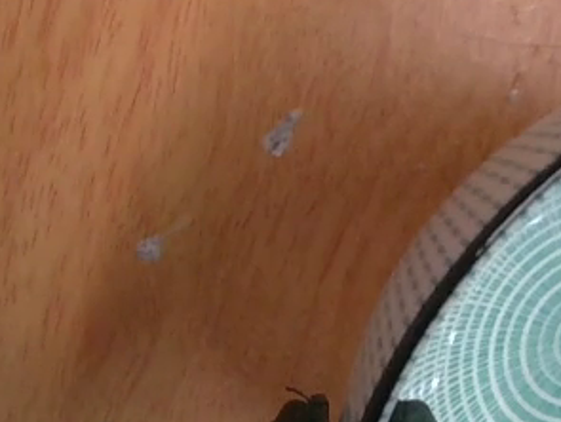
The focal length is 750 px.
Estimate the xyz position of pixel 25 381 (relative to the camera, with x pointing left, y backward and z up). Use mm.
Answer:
(43, -133, -29)

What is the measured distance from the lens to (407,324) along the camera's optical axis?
7.5cm

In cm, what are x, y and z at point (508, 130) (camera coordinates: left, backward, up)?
(-4.3, -13.6, 1.5)

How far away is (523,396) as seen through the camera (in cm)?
12.7

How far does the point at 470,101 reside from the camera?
0.134 metres

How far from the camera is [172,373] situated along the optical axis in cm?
13.6

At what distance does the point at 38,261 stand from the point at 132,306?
17 millimetres

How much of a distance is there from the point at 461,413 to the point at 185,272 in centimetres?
5.3

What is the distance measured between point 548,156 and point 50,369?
0.095 metres

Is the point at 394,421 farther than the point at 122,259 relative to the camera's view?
No

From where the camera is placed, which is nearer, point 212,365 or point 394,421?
point 394,421

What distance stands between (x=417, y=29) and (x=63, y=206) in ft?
0.225

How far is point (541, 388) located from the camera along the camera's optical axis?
12.8cm

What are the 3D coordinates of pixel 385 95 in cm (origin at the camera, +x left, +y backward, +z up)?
(-1.9, -13.2, 2.1)

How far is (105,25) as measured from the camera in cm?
12.5

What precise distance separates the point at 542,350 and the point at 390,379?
0.062 metres

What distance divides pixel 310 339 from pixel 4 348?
53 mm

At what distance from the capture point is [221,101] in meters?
0.129

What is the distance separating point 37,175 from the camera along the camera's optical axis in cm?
12.8

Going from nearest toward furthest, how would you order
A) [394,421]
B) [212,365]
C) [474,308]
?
[394,421] → [474,308] → [212,365]

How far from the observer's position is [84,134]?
0.127 metres

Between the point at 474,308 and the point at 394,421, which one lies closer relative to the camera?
the point at 394,421

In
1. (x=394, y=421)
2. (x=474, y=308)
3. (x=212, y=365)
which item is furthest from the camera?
(x=212, y=365)
